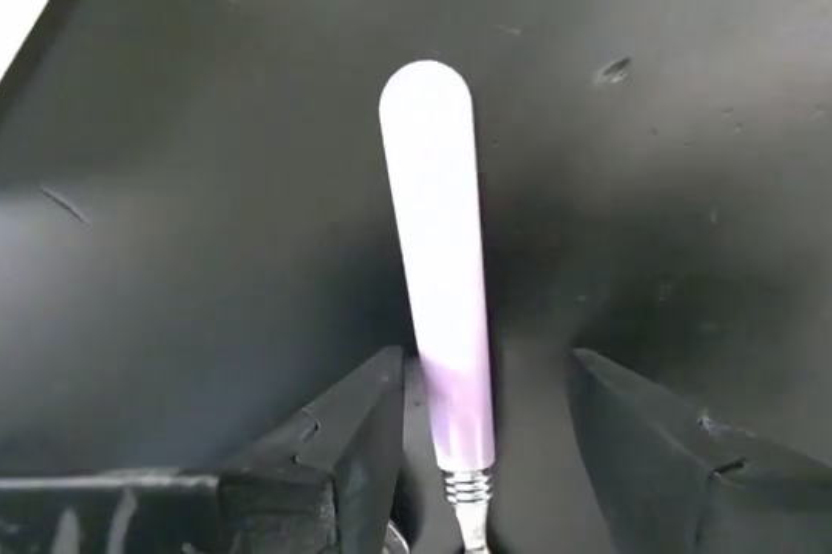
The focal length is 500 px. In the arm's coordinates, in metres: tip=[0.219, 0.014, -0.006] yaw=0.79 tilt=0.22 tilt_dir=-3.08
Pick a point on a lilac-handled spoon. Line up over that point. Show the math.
Lilac-handled spoon: at (446, 277)
Spot straight below the gripper: (488, 368)
Gap right in the image ≈ -0.007 m
Gap up in the image ≈ 0.023 m
Image right, in the arm's axes = (cos(yaw), sin(yaw)) = (cos(0.79), sin(0.79)) = (0.704, 0.710)
Image up, in the arm's axes = (-sin(yaw), cos(yaw)) = (-0.710, 0.704)
Move = gap right × image right + gap up × image up = -0.007 × (0.704, 0.710) + 0.023 × (-0.710, 0.704) = (-0.021, 0.011) m
Target = tip + move = (0.219, 0.014) + (-0.021, 0.011) = (0.198, 0.025) m
Distance to move = √((-0.021)² + 0.011²) = 0.024 m
Lined up before the move (within 0.02 m)? 0.024 ≥ 0.02, so no
